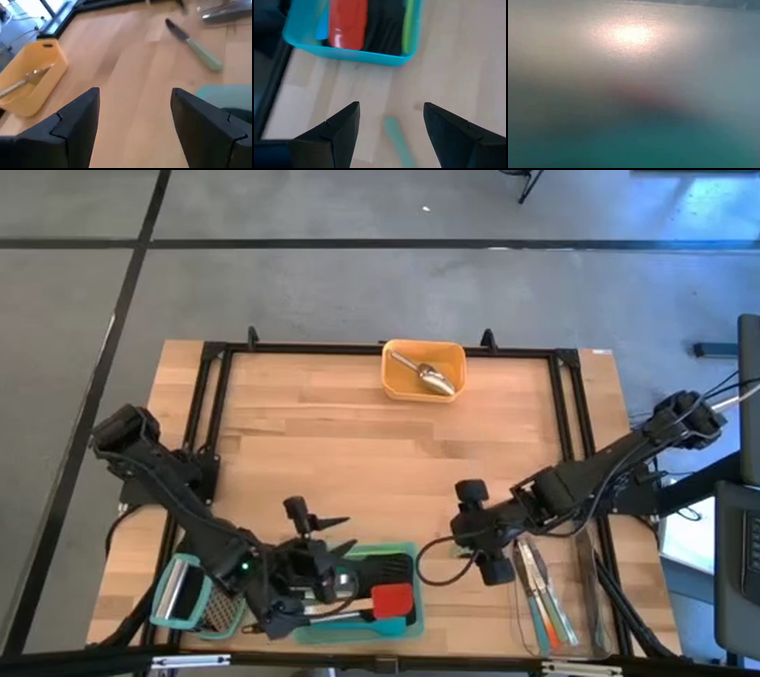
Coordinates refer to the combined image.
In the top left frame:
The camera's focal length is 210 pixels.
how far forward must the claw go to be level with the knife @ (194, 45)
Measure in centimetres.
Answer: In the gripper's forward direction, the gap from the tips to the knife @ (194, 45) measures 32.5 centimeters.
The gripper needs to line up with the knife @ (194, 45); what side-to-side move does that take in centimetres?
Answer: Compared with the fingertips, the knife @ (194, 45) sits off to the side by 15.5 centimeters right.
